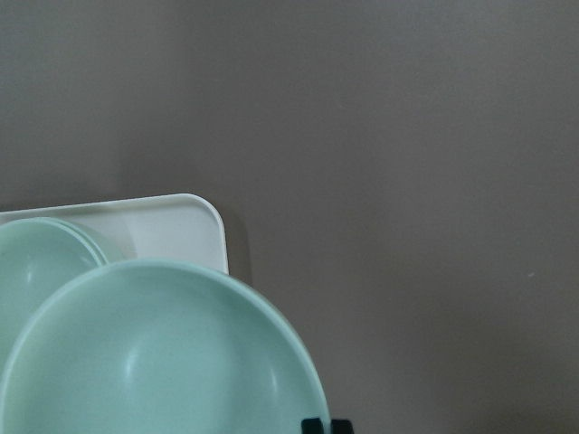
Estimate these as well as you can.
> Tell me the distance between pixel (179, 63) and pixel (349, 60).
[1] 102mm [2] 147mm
2
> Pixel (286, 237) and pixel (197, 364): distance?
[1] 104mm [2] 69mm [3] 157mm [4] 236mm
3
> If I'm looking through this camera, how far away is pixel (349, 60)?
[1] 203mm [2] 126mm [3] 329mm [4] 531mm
3
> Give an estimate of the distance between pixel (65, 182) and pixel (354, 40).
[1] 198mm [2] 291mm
2
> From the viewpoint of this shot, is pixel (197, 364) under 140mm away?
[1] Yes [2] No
2
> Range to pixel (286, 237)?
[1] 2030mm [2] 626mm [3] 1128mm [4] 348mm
4
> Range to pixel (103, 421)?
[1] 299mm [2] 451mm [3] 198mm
3
